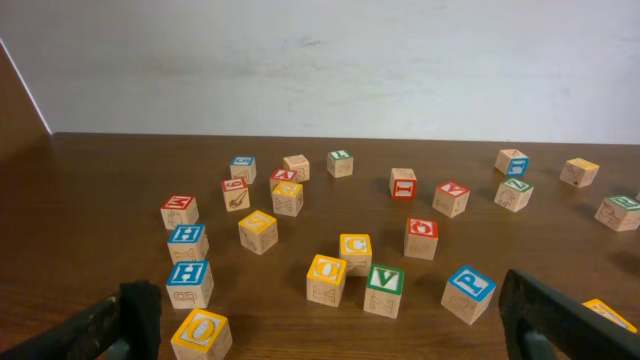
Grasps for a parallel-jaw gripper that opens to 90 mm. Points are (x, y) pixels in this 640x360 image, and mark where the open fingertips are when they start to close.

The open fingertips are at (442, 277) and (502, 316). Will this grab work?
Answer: Yes

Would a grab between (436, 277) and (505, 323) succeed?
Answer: Yes

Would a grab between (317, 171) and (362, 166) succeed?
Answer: Yes

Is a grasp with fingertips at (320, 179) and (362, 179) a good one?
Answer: No

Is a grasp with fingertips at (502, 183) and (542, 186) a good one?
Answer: No

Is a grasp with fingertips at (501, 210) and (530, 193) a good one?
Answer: Yes

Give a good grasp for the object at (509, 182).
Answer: [[488, 192], [536, 206]]

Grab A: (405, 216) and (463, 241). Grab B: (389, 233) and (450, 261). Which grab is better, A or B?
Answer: B

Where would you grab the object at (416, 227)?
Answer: [[393, 240], [443, 248]]

